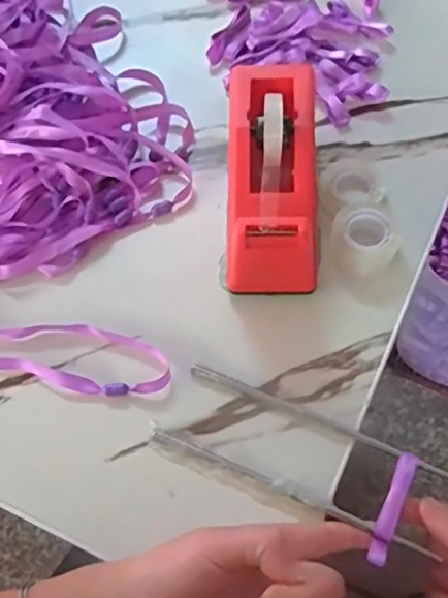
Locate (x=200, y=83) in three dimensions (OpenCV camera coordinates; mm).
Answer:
(-19, -183, 524)

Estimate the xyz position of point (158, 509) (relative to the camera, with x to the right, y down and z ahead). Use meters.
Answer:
(-0.040, 0.128, 0.349)

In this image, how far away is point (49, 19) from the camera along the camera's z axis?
551 millimetres

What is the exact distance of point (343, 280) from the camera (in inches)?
16.38

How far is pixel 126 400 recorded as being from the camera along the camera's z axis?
14.97 inches

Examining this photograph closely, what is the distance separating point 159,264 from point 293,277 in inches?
4.19

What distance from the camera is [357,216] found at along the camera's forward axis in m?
0.42

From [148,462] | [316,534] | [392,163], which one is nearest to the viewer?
[316,534]

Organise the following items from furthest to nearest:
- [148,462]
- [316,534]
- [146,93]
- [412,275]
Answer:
1. [146,93]
2. [412,275]
3. [148,462]
4. [316,534]

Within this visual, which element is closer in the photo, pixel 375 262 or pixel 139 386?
pixel 139 386

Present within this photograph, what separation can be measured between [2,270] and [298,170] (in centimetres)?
21.9

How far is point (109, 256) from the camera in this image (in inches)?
17.37

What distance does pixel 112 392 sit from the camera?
38.0 centimetres

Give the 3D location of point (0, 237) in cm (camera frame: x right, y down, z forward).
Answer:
(-16.0, -4.3, 43.2)

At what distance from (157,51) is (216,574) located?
44.2 centimetres

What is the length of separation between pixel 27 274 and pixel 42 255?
1.8cm

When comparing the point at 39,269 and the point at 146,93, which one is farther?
the point at 146,93

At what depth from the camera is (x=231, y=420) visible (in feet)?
1.22

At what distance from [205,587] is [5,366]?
0.662 ft

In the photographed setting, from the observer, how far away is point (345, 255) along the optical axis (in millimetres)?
418

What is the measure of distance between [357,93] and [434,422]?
0.78m

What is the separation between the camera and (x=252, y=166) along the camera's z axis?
0.39 m

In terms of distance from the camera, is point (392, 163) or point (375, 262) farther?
point (392, 163)
